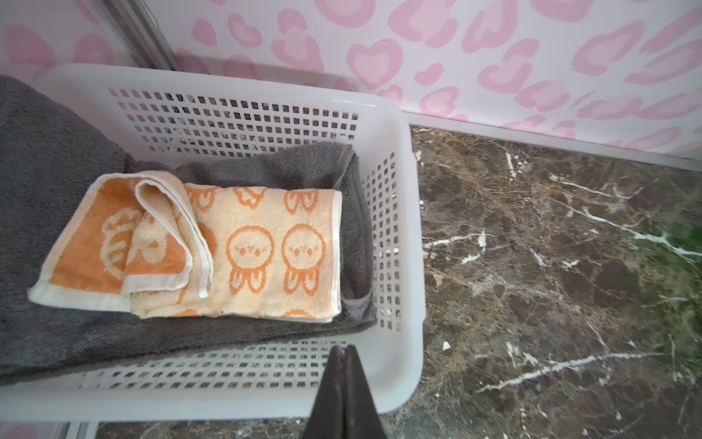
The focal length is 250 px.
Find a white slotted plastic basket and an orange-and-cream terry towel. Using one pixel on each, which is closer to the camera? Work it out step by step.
White slotted plastic basket: at (178, 117), depth ~ 26.6 cm
Orange-and-cream terry towel: at (164, 247), depth ~ 22.5 cm
Compare the depths: 22.5 < 26.6
Answer: orange-and-cream terry towel
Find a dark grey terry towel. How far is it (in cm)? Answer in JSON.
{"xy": [55, 153], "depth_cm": 19.6}
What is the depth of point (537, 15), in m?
0.261
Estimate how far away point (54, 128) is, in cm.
19.5
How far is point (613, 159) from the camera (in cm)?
40.5
